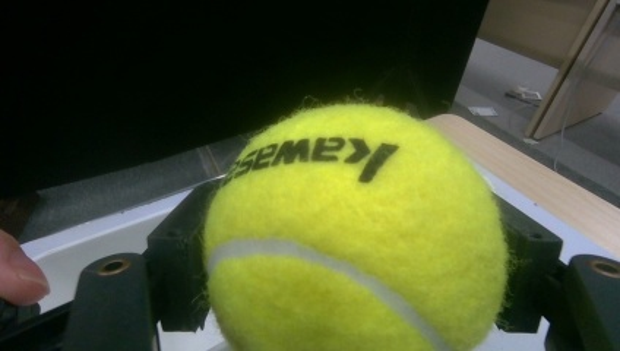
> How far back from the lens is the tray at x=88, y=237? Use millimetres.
181 mm
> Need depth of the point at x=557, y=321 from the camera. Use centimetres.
6.6 cm
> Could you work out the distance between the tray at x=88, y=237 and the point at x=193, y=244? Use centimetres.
15.1 cm
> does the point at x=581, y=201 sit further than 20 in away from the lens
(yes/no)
no
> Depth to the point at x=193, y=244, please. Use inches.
2.8 in
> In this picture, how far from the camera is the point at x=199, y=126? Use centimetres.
119.3 cm
